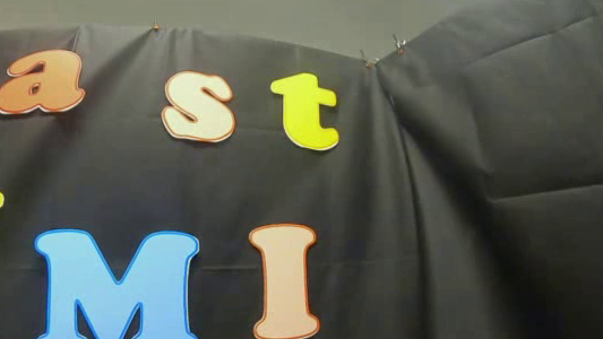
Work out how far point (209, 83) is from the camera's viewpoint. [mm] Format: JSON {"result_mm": 895}
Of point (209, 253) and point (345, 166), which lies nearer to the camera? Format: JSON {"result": "point (209, 253)"}
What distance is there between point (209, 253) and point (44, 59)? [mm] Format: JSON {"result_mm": 706}
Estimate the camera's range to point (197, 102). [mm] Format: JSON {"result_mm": 853}
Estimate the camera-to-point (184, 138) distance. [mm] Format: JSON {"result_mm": 791}
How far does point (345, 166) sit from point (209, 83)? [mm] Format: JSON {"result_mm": 419}
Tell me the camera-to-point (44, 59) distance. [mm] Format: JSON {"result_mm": 726}
